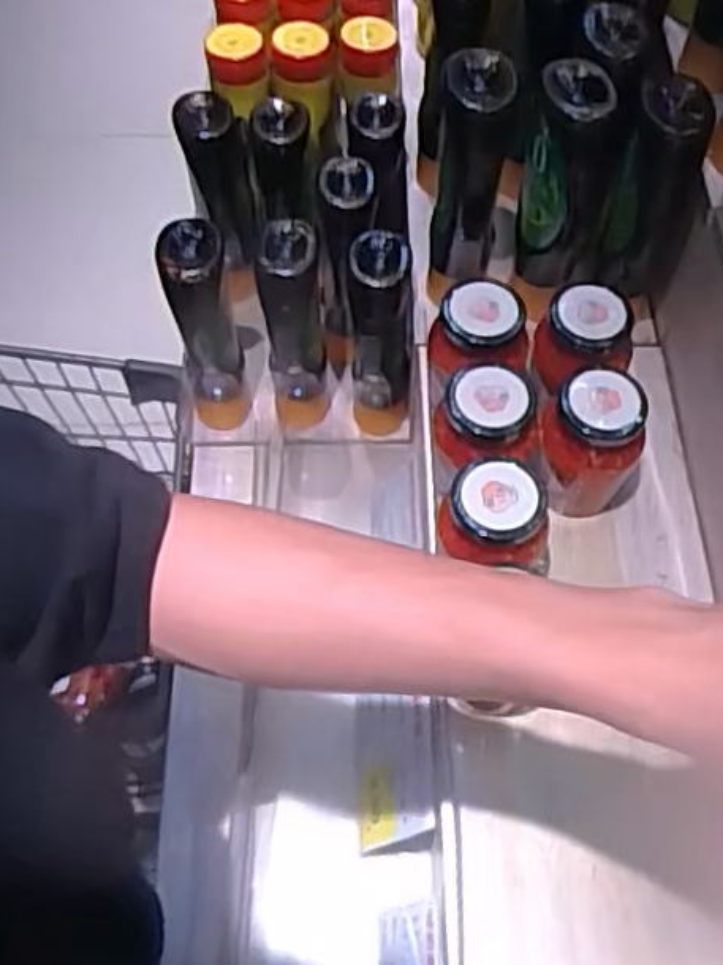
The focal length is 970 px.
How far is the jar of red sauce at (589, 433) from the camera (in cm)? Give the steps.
Edges: (592, 367), (592, 516)
Actual size ≈ 10.3 cm
Size in the image = 516 − 367 = 149 px
Depth = focal length × actual size / size in the image = 970 × 10.3 / 149 = 67.1 cm
